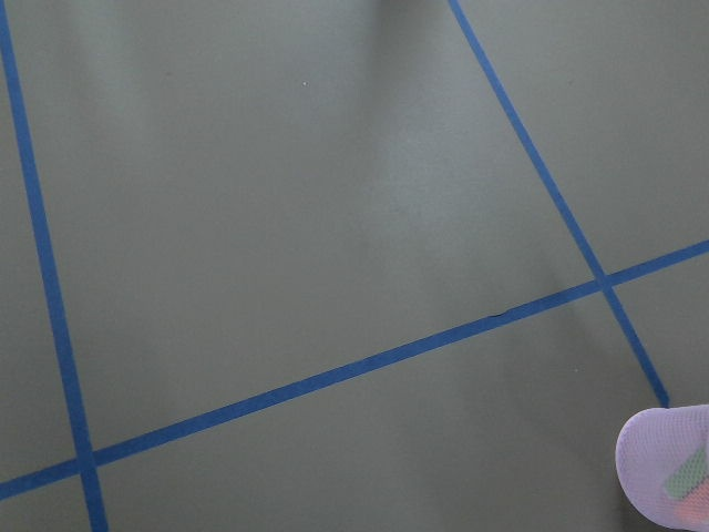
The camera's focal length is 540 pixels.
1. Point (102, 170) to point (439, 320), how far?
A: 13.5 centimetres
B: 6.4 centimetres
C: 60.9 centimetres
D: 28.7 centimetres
D
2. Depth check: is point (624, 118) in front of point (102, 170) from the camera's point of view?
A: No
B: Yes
A
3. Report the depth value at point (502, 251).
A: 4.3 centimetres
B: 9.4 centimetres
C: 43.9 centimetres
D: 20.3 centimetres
C
